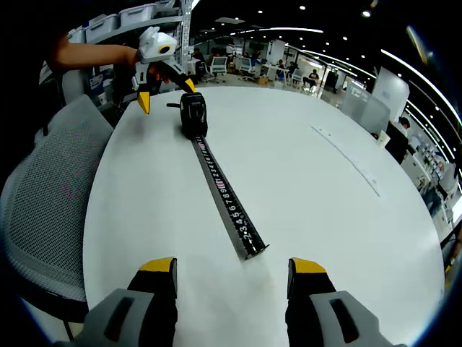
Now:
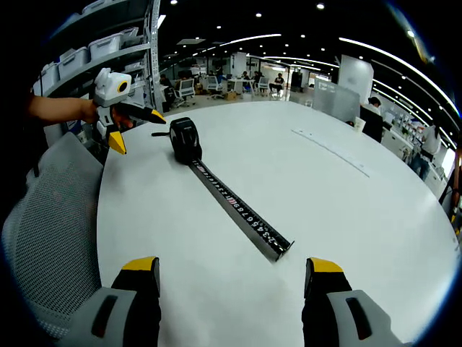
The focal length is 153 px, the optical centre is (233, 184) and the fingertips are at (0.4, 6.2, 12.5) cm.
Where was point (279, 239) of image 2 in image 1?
[255, 238]
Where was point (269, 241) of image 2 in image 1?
[244, 237]
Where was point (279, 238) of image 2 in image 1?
[255, 237]
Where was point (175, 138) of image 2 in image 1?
[182, 111]
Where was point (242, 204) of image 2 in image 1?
[230, 191]
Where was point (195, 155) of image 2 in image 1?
[200, 131]
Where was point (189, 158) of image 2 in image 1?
[193, 133]
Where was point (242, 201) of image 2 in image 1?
[231, 187]
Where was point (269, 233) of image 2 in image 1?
[247, 229]
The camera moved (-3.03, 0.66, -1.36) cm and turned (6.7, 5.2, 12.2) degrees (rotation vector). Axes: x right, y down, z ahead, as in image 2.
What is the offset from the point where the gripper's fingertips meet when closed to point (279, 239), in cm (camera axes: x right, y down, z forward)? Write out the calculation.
Match in image 1: (255, 238)
Lens distortion: too large to triangulate
Depth by eye ~ 16.5 cm
Right of the camera ~ 5.5 cm
Down from the camera ~ 6.5 cm
From the fingertips = (right, down, depth) - fingertips = (5.5, 6.5, 16.5) - (0.4, 6.2, 12.5) = (5.1, 0.3, 4.0) cm
Between the fingers? no
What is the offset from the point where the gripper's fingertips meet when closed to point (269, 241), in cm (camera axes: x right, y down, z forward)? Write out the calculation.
Match in image 1: (244, 237)
Lens distortion: too large to triangulate
Depth by eye ~ 16.4 cm
Right of the camera ~ 4.2 cm
Down from the camera ~ 6.6 cm
From the fingertips = (right, down, depth) - fingertips = (4.2, 6.6, 16.4) - (0.4, 6.2, 12.5) = (3.8, 0.4, 3.9) cm
Between the fingers? no
